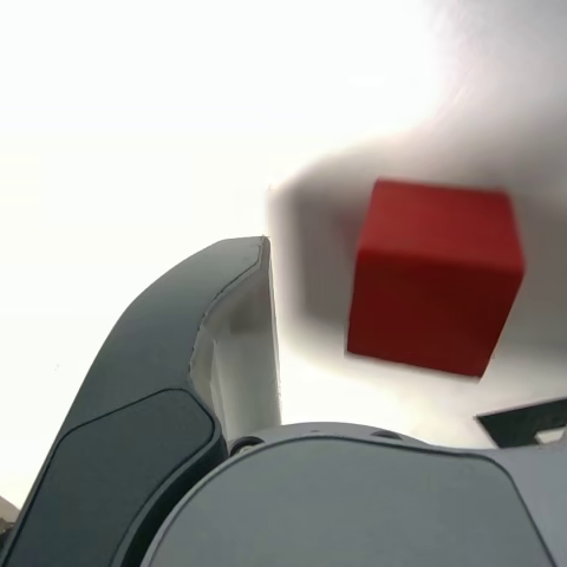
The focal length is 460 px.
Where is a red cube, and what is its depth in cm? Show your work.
Pixel: (440, 268)
Opposite edges: (356, 267), (518, 287)
Apparent size = sqrt((518 - 356)^2 + (287 - 267)^2) = 163 px
Physical size ≈ 3.6 cm
Distance from the camera = focal length * physical size / apparent size = 460 * 3.6 / 163 = 10.2 cm
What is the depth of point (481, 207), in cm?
12.7
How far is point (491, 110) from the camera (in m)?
0.124
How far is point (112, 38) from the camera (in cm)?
14.2
